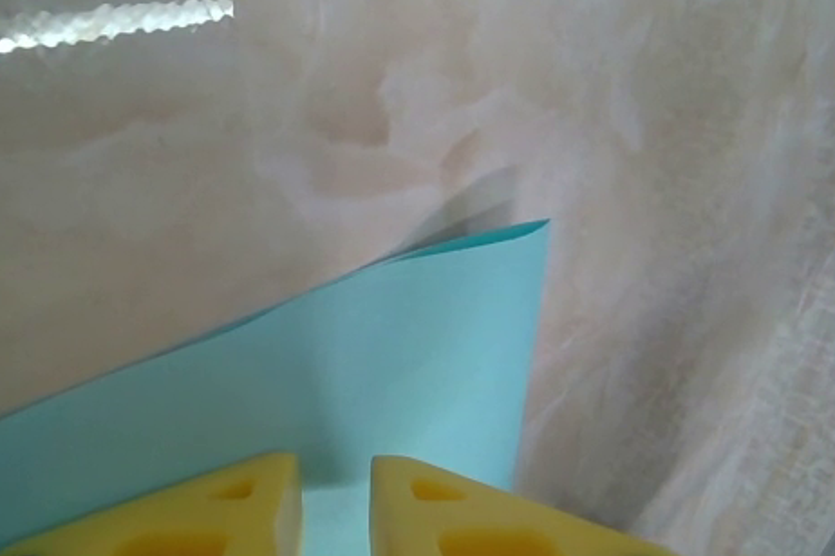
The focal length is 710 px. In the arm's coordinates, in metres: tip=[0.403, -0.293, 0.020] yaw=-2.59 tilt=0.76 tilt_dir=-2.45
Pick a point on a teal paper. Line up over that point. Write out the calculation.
Teal paper: at (403, 356)
Spot straight below the gripper: (318, 477)
Offset right in the image ≈ 0.016 m
Offset up in the image ≈ 0.013 m
Image right, in the arm's axes = (cos(yaw), sin(yaw)) = (cos(-2.59), sin(-2.59)) = (-0.852, -0.524)
Image up, in the arm's axes = (-sin(yaw), cos(yaw)) = (0.524, -0.852)
Move = offset right * image right + offset up * image up = 0.016 * (-0.852, -0.524) + 0.013 * (0.524, -0.852) = (-0.007, -0.019) m
Target = tip + move = (0.403, -0.293) + (-0.007, -0.019) = (0.396, -0.312) m
Distance to move = sqrt((-0.007)^2 + (-0.019)^2) = 0.02025 m
Lined up already (within 0.02 m)? 0.02025 >= 0.02, so no
